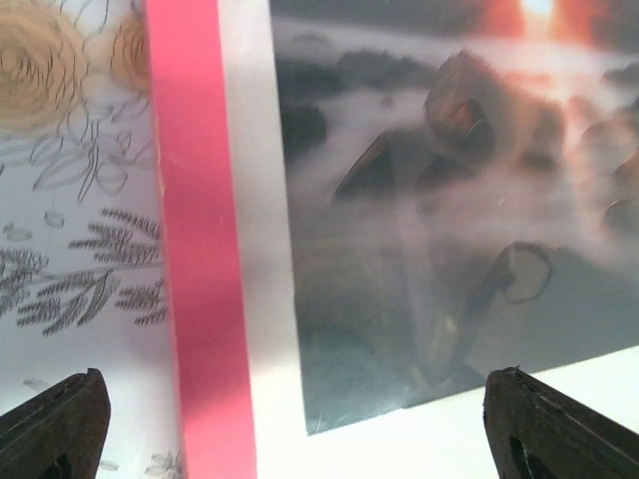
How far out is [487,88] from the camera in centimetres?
18.4

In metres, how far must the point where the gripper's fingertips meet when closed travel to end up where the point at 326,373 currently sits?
0.055

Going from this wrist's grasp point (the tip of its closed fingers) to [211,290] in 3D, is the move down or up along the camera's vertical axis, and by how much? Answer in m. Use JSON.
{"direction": "up", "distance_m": 0.019}

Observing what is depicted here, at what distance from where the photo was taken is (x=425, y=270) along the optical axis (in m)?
0.167

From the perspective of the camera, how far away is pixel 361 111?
158 millimetres

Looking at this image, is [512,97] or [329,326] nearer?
[329,326]

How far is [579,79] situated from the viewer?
0.208m

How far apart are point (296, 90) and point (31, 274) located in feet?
0.330

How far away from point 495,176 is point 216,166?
11.7cm

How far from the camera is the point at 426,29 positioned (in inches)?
6.77

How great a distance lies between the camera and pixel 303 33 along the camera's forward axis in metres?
0.149

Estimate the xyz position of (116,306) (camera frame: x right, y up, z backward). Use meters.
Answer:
(-0.062, -0.020, -0.127)

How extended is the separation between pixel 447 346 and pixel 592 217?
0.099 m

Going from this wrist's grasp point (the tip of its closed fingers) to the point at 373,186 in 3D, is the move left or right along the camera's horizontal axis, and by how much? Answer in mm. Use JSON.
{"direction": "right", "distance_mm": 25}

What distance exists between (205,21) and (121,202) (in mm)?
62

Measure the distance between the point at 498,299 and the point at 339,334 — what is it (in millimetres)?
74

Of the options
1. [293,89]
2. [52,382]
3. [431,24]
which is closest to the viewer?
[52,382]

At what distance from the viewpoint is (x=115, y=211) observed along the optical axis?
12.8 centimetres

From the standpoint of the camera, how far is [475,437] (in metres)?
0.174

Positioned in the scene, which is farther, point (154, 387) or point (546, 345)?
point (546, 345)

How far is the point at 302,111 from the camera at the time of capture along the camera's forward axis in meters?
0.147

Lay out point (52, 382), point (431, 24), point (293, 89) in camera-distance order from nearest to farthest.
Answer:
1. point (52, 382)
2. point (293, 89)
3. point (431, 24)

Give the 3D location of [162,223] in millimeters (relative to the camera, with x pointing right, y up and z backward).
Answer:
(-50, 5, -133)

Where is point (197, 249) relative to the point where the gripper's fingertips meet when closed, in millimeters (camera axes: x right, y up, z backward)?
(-30, 31, -29)

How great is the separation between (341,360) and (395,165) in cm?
7.3

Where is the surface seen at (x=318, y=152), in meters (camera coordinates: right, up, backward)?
(-0.001, 0.030, -0.149)
